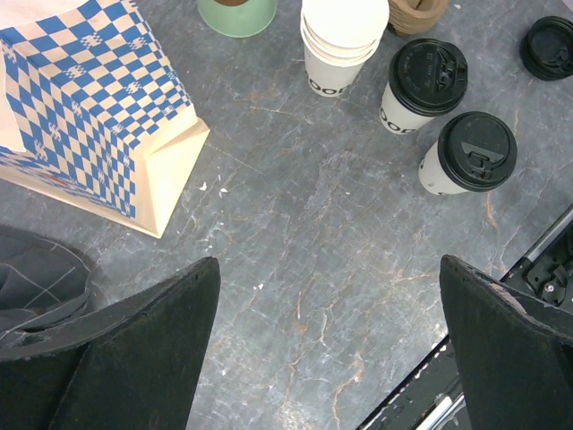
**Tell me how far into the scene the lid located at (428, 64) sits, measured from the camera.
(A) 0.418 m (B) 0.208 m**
A

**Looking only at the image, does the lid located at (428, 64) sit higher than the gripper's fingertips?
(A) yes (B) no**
A

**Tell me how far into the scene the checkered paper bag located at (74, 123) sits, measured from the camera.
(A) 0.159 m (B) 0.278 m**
B

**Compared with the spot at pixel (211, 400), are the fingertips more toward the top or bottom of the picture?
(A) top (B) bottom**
A

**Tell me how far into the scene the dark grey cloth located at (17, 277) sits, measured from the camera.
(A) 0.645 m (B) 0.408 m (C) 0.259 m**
B

